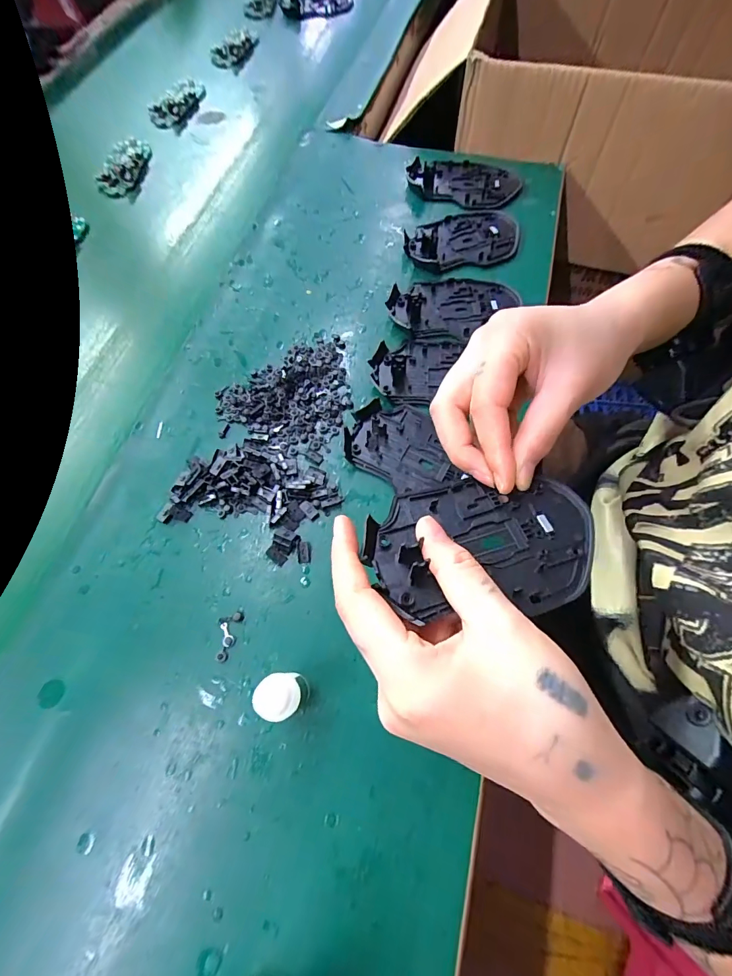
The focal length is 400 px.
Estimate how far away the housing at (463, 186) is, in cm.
42.7
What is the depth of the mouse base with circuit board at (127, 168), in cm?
46.5
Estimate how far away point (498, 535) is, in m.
0.193
